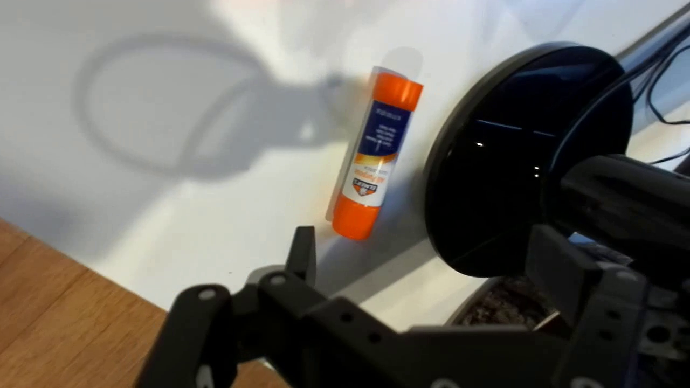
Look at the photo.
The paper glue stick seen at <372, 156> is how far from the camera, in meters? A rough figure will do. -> 0.24
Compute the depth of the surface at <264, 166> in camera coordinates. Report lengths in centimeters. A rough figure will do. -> 24
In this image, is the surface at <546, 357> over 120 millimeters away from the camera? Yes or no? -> No
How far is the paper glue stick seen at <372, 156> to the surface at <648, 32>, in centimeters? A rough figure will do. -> 27
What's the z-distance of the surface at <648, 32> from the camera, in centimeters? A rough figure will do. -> 33
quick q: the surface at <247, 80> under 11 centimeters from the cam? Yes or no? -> No
